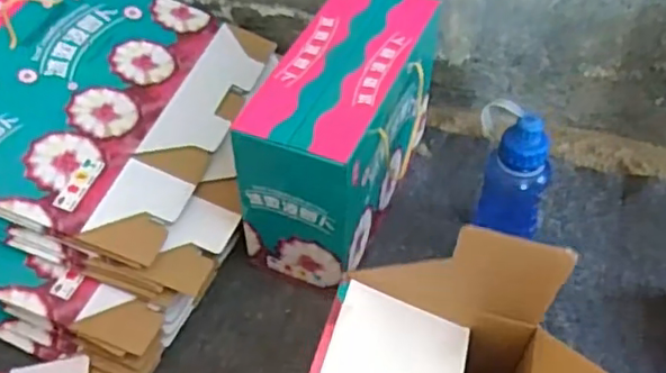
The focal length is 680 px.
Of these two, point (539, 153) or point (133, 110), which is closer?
point (539, 153)

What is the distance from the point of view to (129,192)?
86.1cm

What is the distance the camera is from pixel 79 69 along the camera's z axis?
3.133 ft

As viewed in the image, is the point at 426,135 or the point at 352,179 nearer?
the point at 352,179

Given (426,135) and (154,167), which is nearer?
(154,167)

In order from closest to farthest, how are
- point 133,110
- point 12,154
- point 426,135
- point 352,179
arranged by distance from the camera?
point 352,179
point 12,154
point 133,110
point 426,135

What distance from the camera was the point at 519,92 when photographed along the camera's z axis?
104.0 centimetres

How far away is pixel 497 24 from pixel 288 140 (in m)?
0.412

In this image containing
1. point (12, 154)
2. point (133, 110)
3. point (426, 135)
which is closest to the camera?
point (12, 154)

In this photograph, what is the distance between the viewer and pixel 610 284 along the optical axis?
0.898 m

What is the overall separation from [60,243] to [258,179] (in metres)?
0.261

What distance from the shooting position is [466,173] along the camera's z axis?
1033 millimetres

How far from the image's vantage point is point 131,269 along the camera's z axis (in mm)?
822

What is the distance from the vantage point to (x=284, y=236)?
2.781ft

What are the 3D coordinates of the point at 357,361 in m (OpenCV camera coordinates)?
(0.016, 0.115, 0.451)

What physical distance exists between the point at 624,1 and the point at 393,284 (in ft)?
1.971

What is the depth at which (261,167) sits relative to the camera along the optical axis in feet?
2.498

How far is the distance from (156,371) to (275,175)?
285 millimetres

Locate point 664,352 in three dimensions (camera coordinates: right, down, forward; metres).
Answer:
(0.408, 0.204, 0.845)

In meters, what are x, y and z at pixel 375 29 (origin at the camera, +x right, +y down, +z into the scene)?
(0.052, -0.195, 0.850)

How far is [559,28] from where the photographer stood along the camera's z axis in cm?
94.2

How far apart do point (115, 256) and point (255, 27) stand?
0.460 m

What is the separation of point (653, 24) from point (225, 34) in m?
0.610
